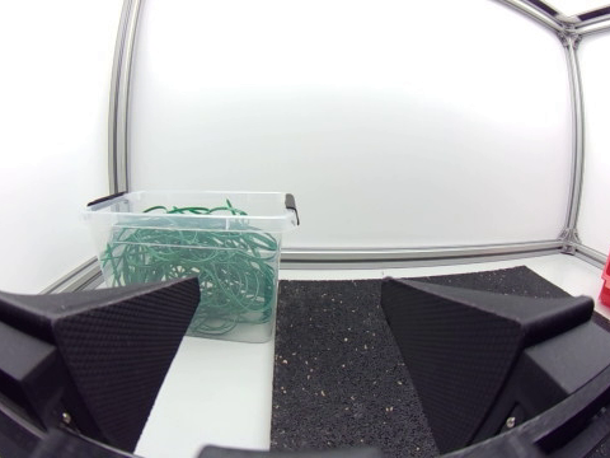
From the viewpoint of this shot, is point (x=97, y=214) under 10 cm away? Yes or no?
No.
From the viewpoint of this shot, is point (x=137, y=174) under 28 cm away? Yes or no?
No.
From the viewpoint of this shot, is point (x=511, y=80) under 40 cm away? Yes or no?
No.
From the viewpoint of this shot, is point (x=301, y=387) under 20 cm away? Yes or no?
No.
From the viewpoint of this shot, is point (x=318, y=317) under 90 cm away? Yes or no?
Yes.
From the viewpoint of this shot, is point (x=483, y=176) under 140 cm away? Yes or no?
Yes.
